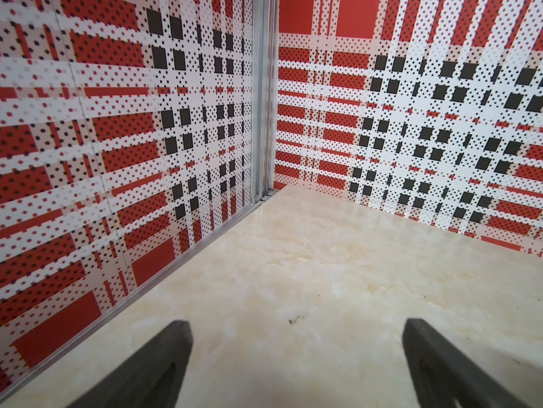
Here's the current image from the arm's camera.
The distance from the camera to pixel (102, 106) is twenty-seven centimetres.
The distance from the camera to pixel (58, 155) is twenty-five centimetres.
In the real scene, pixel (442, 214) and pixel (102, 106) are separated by fifty-nine centimetres, point to point.
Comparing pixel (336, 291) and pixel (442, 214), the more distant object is pixel (442, 214).
